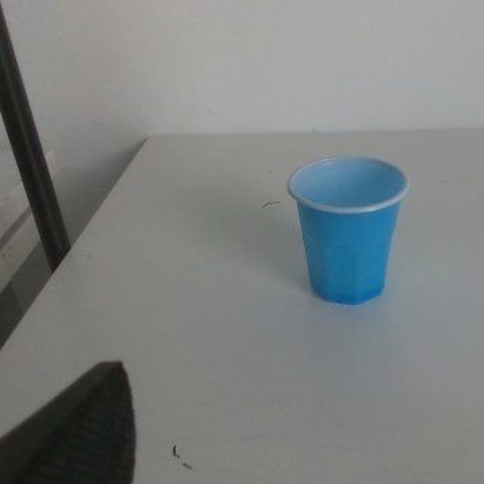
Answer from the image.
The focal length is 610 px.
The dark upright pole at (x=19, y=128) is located 0.38 meters from the end effector's fingertips.
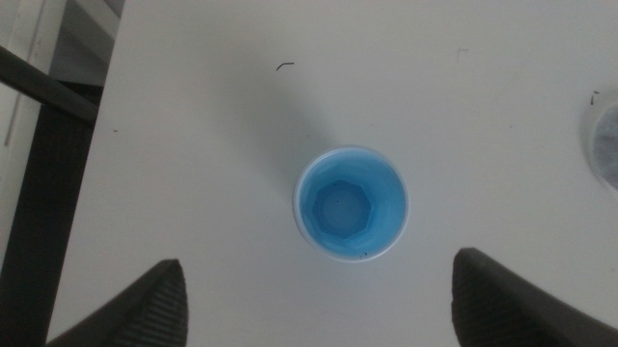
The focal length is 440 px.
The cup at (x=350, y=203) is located 0.23 meters from the end effector's fingertips.
